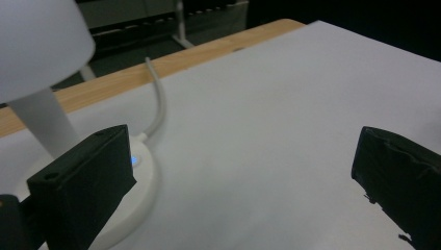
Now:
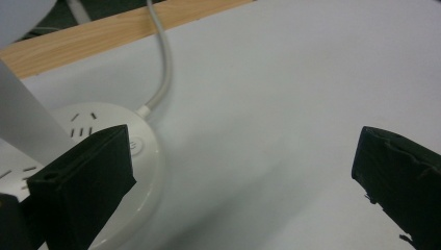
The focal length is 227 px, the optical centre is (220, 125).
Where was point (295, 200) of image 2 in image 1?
[270, 200]
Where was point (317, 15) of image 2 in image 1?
[285, 58]
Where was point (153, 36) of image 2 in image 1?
[150, 84]
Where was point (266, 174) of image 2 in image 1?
[245, 181]
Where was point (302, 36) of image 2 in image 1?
[272, 75]
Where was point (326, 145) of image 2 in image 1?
[295, 156]
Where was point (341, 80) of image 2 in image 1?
[306, 105]
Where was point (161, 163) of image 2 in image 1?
[155, 173]
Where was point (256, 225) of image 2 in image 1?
[236, 222]
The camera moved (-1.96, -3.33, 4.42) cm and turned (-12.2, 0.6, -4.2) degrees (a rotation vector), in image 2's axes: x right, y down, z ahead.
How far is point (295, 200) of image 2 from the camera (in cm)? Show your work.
Match in image 1: (270, 200)
Lens distortion: small
Corrected for the turn = (270, 200) rotated by (12.2, -0.6, 4.2) degrees = (262, 152)
Disparity in y = 152 − 200 = -48 px
Pixels from centre = 152 − 125 = 27 px
Depth = (focal length × move down − pixels from centre × move ahead) ÷ disparity = (227 × (-3.33) − 27 × 4.42) ÷ (-48) = (-755.91 − 119.34) ÷ (-48) = -875.25 ÷ (-48) = 18.2 cm
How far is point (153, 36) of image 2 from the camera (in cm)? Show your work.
Match in image 1: (150, 84)
Lens distortion: small
Corrected for the turn = (150, 84) rotated by (12.2, -0.6, 4.2) degrees = (148, 25)
Disparity in y = 25 − 36 = -11 px
Pixels from centre = 25 − 125 = -100 px
Depth = (focal length × move down − pixels from centre × move ahead) ÷ disparity = (227 × (-3.33) − (-100) × 4.42) ÷ (-11) = (-755.91 − (-442)) ÷ (-11) = -313.91 ÷ (-11) = 28.5 cm
